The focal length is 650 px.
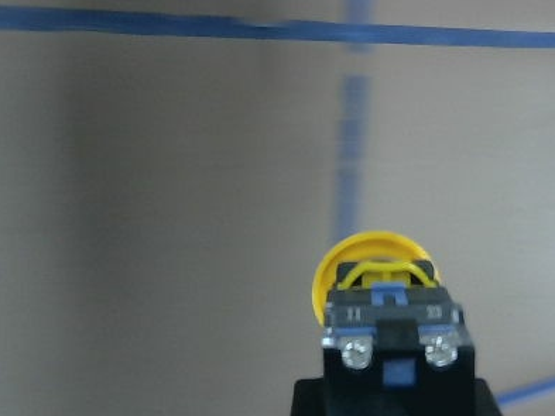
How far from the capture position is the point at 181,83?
12.39 inches

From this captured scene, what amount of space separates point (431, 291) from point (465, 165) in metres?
0.253

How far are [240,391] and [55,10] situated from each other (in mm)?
211

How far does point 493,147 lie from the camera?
39.4 cm

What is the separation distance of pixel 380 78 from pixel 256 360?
168mm

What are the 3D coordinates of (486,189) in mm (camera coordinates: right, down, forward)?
(130, -11, 398)

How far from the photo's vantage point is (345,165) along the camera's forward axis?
0.357m

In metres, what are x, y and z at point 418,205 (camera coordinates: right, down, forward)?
(0.083, -0.002, 0.381)

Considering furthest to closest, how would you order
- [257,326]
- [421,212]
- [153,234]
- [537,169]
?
[537,169]
[421,212]
[257,326]
[153,234]

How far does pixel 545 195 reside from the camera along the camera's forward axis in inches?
16.48

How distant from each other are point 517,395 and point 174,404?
0.787 ft

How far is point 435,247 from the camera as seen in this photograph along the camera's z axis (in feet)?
1.285

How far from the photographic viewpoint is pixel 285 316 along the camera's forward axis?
1.182ft

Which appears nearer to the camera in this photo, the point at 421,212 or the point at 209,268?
the point at 209,268

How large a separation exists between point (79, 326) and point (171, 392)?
0.060 meters

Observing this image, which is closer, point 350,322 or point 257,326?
point 350,322

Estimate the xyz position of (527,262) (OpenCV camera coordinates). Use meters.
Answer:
(0.166, 0.037, 0.423)

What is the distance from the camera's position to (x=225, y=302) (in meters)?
0.345

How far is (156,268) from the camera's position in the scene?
0.328 meters

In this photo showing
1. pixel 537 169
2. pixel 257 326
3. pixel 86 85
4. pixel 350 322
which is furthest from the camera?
pixel 537 169

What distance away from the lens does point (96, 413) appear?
13.01 inches

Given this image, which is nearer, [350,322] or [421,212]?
[350,322]

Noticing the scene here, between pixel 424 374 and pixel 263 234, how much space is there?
0.718 feet
